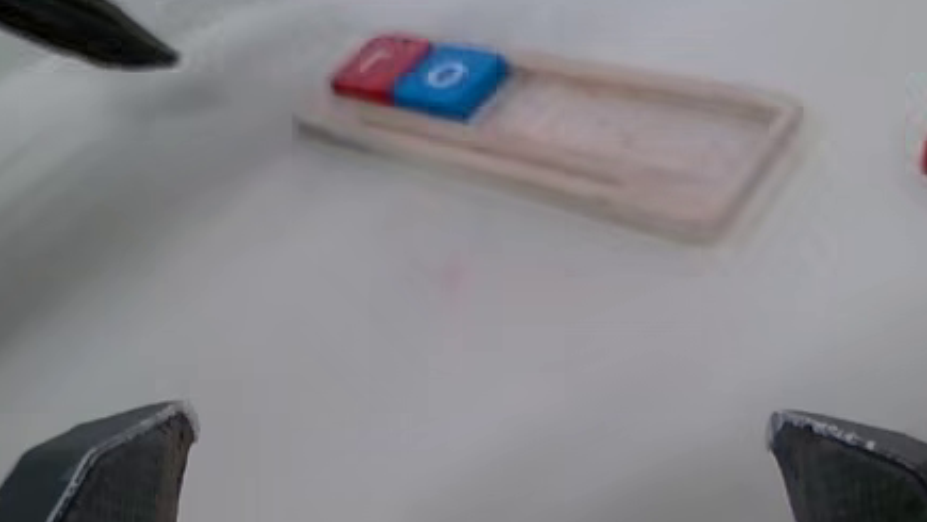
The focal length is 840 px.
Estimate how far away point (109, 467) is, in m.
0.076
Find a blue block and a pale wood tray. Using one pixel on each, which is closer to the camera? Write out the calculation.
Blue block: at (454, 79), depth ≈ 28.7 cm
Pale wood tray: at (657, 154), depth ≈ 24.6 cm
Comparison: 24.6 < 28.7
Closer to the camera: pale wood tray
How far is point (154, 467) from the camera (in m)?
0.087
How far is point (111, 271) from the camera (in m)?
0.293
